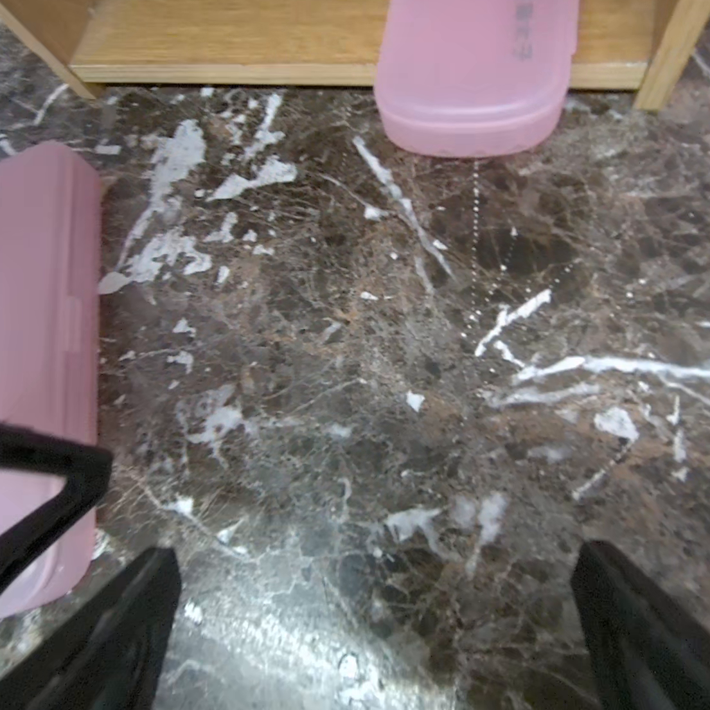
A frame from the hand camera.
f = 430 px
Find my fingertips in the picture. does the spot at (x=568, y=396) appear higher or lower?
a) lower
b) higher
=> b
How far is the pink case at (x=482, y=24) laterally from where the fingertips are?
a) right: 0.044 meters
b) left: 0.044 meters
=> a
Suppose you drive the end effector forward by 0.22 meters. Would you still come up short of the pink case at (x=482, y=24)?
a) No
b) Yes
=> a
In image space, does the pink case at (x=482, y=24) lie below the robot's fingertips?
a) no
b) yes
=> a
